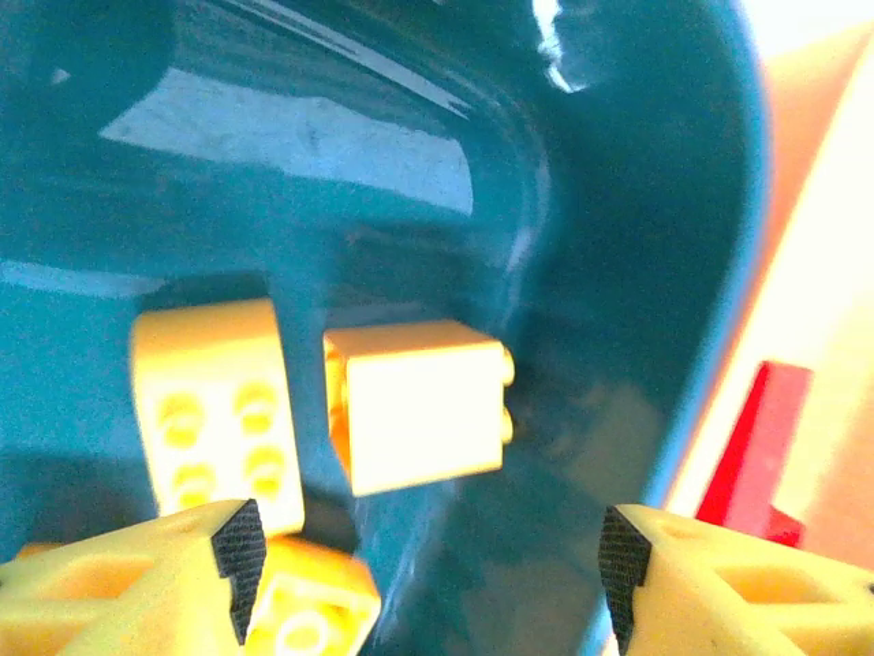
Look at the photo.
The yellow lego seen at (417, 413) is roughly 46 mm across.
